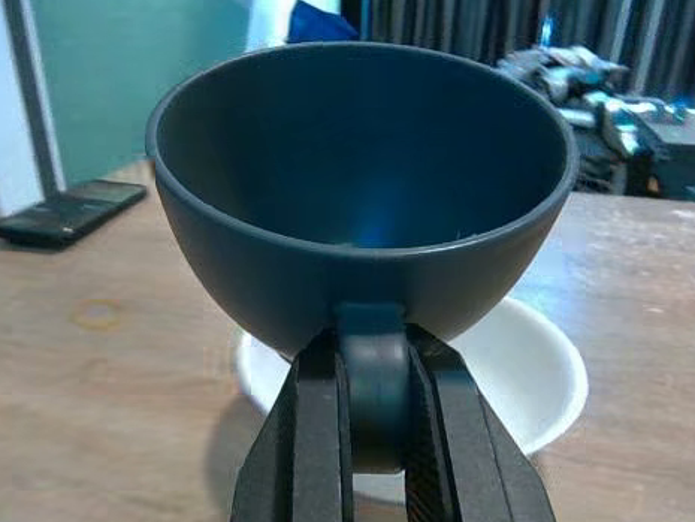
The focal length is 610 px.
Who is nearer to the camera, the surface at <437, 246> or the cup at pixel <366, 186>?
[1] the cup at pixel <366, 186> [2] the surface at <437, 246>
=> [2] the surface at <437, 246>
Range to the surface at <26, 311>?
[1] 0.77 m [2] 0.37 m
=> [2] 0.37 m
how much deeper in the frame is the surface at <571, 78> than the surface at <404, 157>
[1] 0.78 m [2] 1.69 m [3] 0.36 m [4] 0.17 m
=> [2] 1.69 m
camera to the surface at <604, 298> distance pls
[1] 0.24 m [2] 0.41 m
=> [2] 0.41 m
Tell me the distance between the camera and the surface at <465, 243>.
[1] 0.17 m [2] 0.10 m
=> [2] 0.10 m
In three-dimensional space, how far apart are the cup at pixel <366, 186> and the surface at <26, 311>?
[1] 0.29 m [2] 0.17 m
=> [1] 0.29 m
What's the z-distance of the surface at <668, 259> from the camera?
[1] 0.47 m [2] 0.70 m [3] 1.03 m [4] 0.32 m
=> [1] 0.47 m
